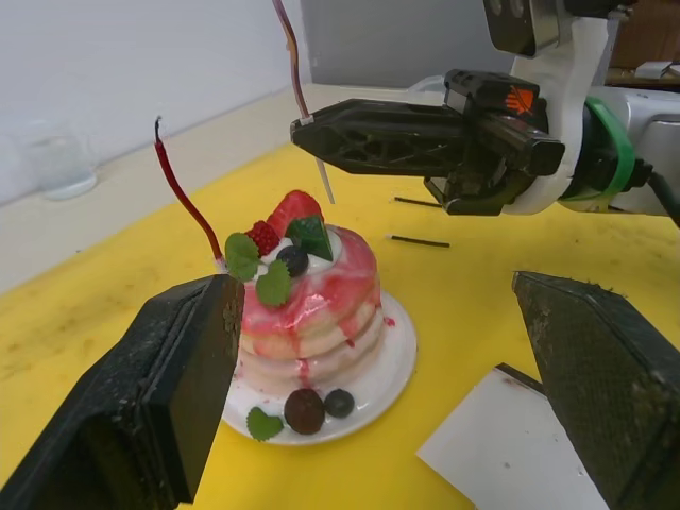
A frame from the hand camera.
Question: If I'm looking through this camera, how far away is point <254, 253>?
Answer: 0.195 metres

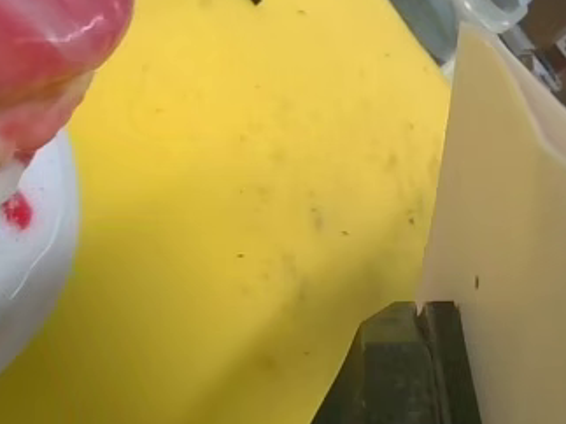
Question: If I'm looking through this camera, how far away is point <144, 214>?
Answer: 0.176 metres

